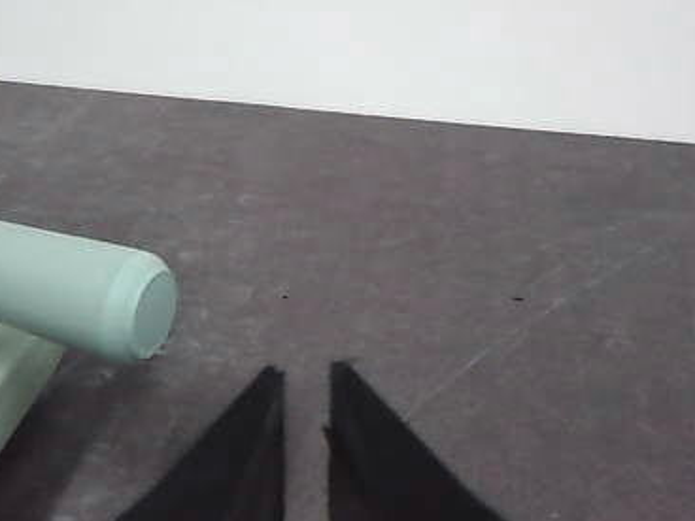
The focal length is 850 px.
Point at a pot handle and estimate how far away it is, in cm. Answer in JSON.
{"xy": [102, 297], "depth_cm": 22.5}
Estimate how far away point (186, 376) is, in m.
0.387
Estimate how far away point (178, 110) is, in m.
0.729
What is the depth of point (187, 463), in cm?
9.2
